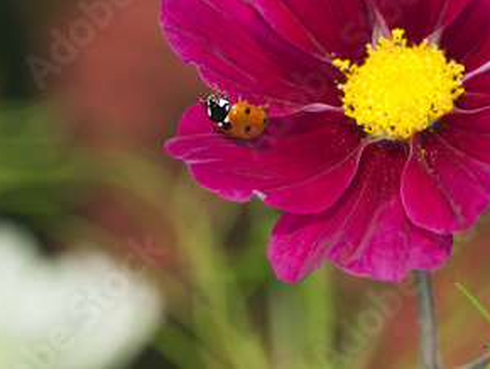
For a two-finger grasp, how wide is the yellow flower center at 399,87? About 15 millimeters, judging by the image.
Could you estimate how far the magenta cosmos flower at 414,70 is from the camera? The magenta cosmos flower at 414,70 sits about 176 millimeters away.
